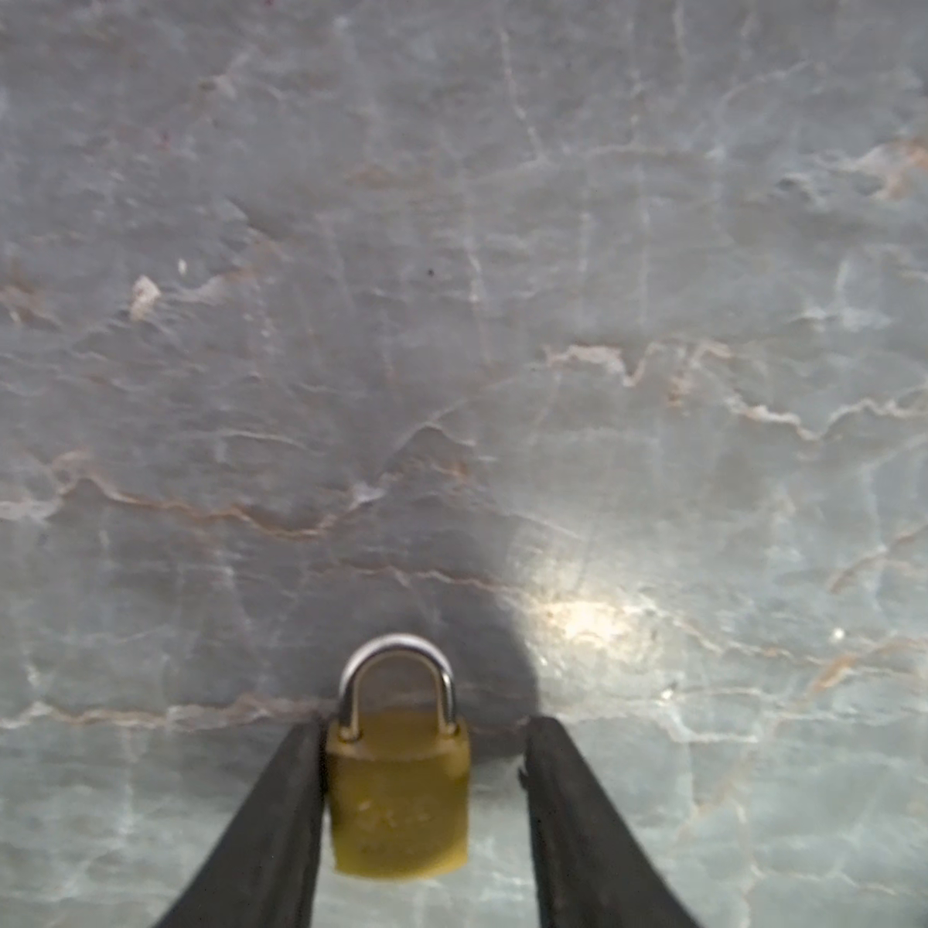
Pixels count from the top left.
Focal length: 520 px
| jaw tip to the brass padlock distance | 7mm. |
